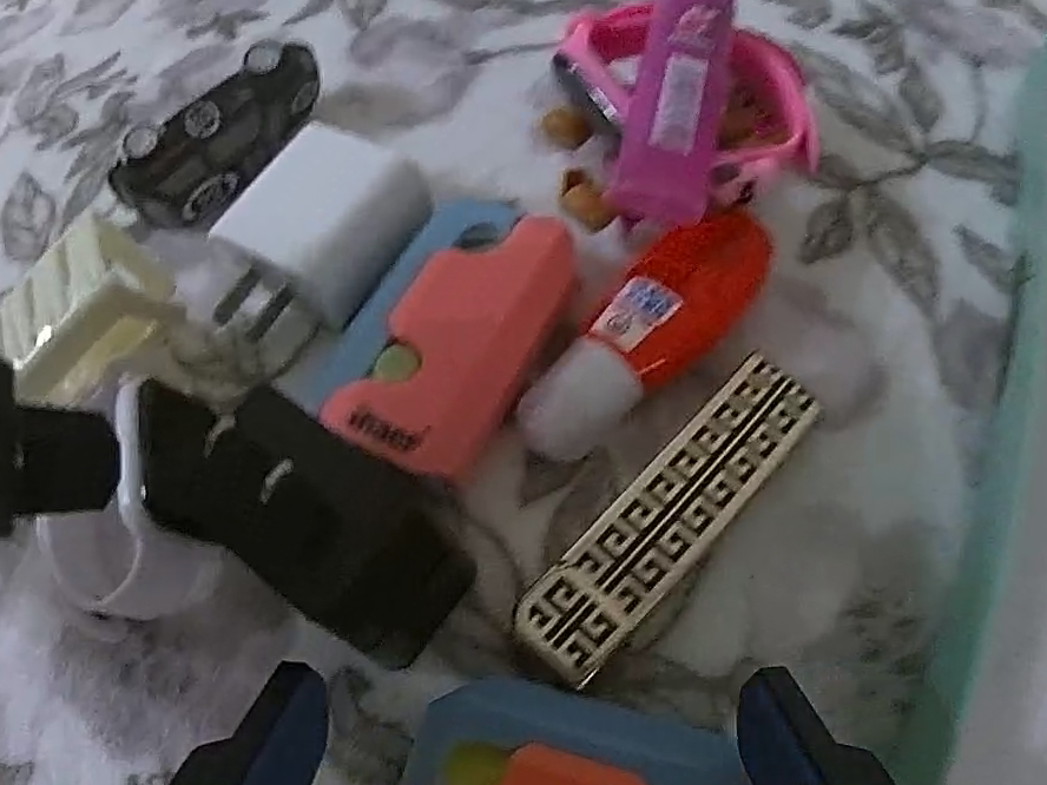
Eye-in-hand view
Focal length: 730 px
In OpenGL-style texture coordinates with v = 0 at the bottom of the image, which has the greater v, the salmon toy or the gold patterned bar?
the salmon toy
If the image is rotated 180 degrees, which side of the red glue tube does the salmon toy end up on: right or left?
right
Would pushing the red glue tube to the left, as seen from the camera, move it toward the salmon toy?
yes
